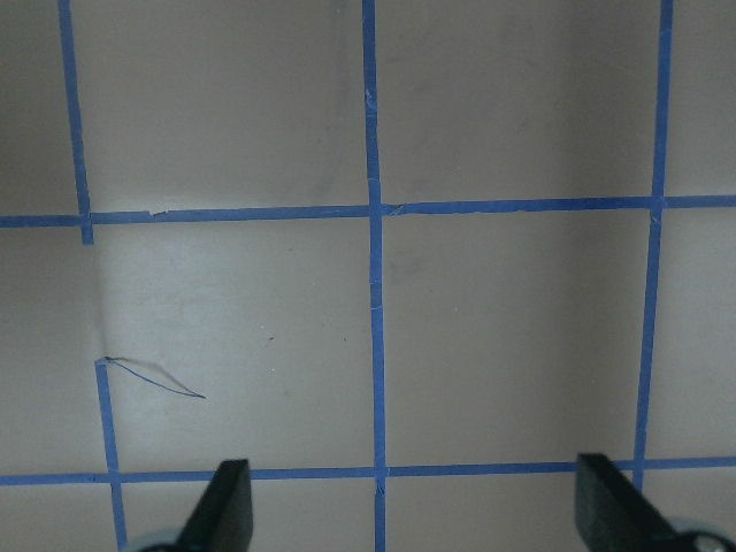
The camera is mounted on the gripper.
Looking through the camera, the spot at pixel [513, 131] is about 43.9 cm away.
The segment joining the spot at pixel [489, 290] and the spot at pixel [488, 489] has a length of 18.9 cm.
The distance from the camera to the spot at pixel [450, 427] comes out to 48.5 cm.
From the viewpoint of this photo, the spot at pixel [488, 489] is 49.6 cm away.
Taking depth into account, the spot at pixel [160, 300] and the spot at pixel [706, 500] are 53.4 cm apart.
Measured from the camera, the spot at pixel [429, 351] is 47.3 cm away.
